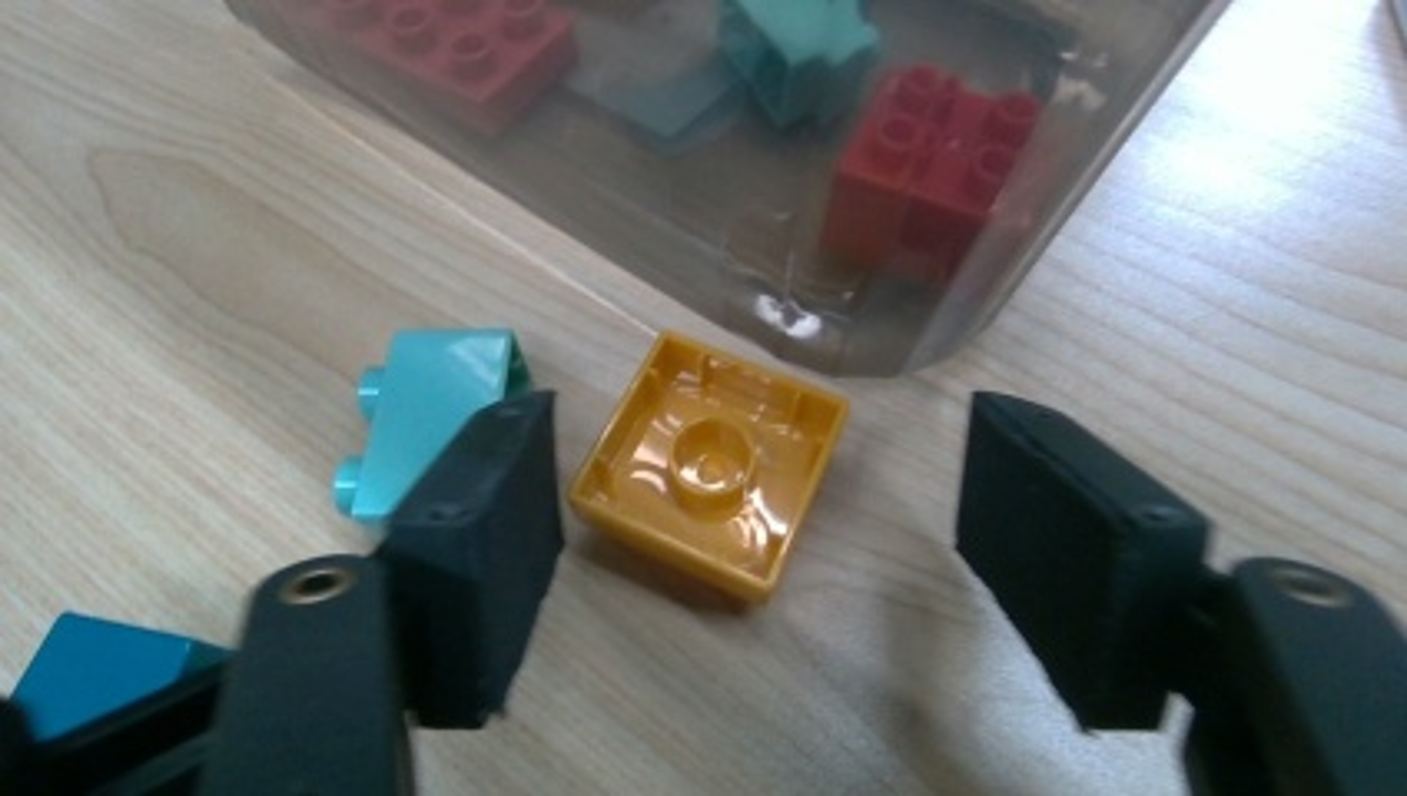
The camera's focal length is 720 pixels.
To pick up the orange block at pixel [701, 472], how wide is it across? around 3 cm
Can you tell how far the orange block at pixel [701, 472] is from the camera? around 11 cm
